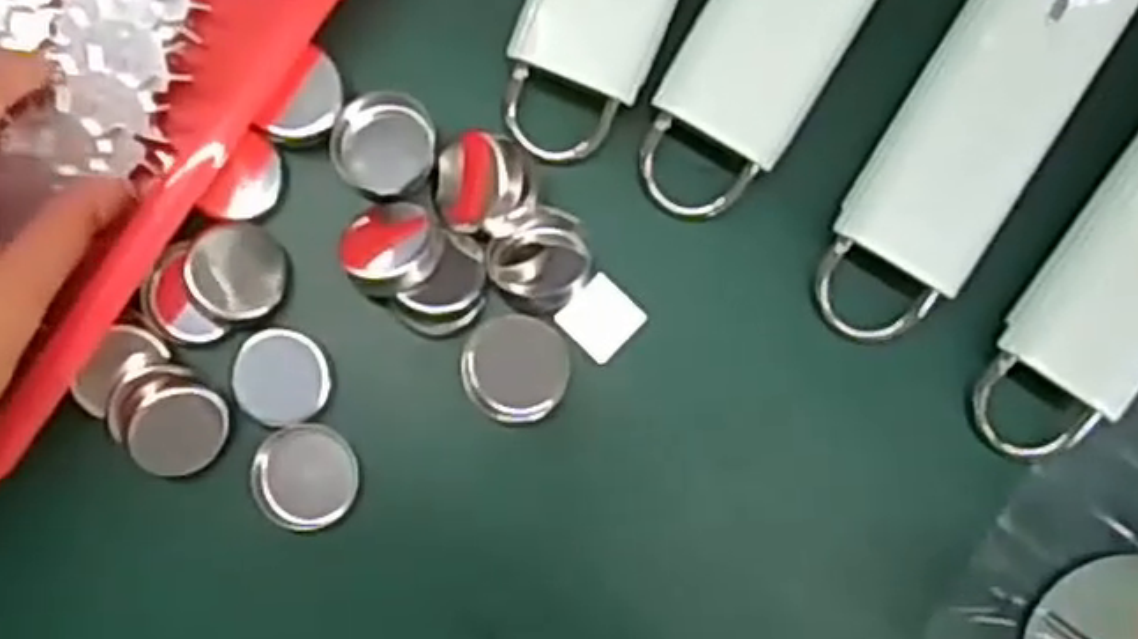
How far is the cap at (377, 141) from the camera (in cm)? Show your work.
Edges: (329, 147), (437, 147)
True size ≈ 3.3 cm
Size in the image = 437 - 329 = 108 px
Focal length ≈ 1200 px
Distance = focal length * true size / size in the image = 1200 * 3.3 / 108 = 36.7 cm
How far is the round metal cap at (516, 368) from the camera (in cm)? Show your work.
Edges: (516, 311), (516, 427)
True size ≈ 3.4 cm
Size in the image = 427 - 311 = 116 px
Distance = focal length * true size / size in the image = 1200 * 3.4 / 116 = 35.2 cm
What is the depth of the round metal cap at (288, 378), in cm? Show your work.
Edges: (230, 378), (333, 378)
True size ≈ 3.1 cm
Size in the image = 333 - 230 = 103 px
Distance = focal length * true size / size in the image = 1200 * 3.1 / 103 = 36.1 cm
